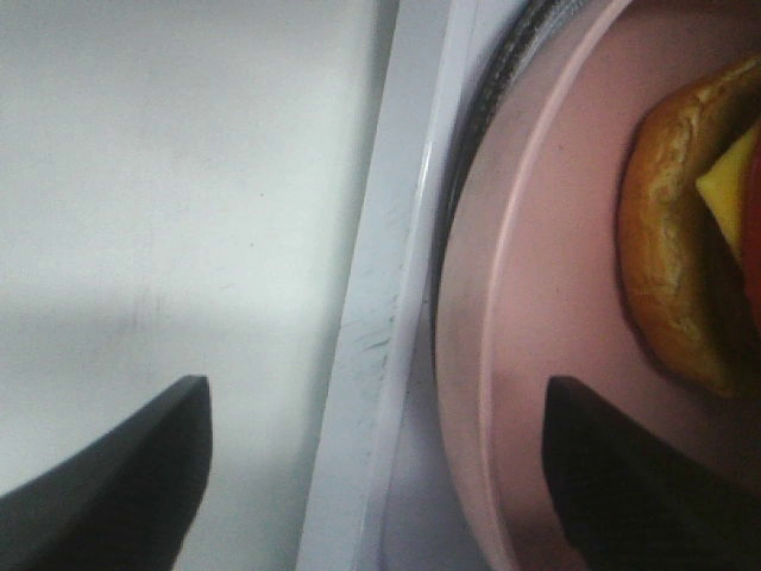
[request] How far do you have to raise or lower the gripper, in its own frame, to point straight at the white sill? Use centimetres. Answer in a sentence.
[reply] Go 0.5 centimetres up.
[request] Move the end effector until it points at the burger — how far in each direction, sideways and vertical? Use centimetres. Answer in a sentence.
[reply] 8.6 centimetres right and 1.8 centimetres up should do it.
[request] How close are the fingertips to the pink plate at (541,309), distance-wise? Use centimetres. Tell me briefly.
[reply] My estimate: 7.2 centimetres.
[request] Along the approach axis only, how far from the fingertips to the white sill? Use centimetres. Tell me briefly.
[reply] About 4.7 centimetres.
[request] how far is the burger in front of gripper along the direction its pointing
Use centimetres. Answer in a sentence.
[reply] I'd say 5.3 centimetres.
